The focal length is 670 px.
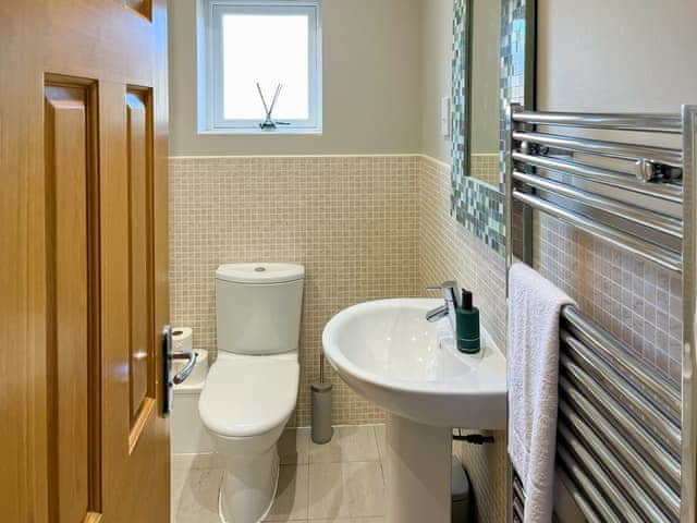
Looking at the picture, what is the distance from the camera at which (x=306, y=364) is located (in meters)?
3.08

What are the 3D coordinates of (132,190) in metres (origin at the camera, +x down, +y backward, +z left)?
(-0.10, -0.98, 0.32)

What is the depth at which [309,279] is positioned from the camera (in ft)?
9.89

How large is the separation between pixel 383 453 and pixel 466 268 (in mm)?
1146

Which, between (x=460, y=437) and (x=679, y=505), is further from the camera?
(x=460, y=437)

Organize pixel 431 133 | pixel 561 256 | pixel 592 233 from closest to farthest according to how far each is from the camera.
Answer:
pixel 592 233
pixel 561 256
pixel 431 133

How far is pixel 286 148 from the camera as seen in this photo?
2947 millimetres

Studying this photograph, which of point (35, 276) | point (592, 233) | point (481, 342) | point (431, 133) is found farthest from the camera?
point (431, 133)

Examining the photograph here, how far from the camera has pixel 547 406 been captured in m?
1.00

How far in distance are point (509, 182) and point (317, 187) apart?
5.77 ft

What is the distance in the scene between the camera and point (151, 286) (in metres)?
1.12

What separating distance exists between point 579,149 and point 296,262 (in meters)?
2.13

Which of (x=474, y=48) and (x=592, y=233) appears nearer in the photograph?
(x=592, y=233)

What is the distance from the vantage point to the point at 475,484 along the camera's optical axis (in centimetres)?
215

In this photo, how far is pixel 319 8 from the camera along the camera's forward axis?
10.2 feet

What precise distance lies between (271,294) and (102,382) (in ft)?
6.46

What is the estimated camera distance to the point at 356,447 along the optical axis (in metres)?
2.96

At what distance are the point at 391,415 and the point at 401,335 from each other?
12.5 inches

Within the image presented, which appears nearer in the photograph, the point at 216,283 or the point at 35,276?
the point at 35,276

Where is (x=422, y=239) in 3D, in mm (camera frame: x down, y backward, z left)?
(-99, -2955, -325)

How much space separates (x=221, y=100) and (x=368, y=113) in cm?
73

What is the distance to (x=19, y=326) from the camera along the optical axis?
0.59 meters

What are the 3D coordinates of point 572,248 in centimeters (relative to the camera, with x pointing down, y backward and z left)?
(-2, -122, -41)
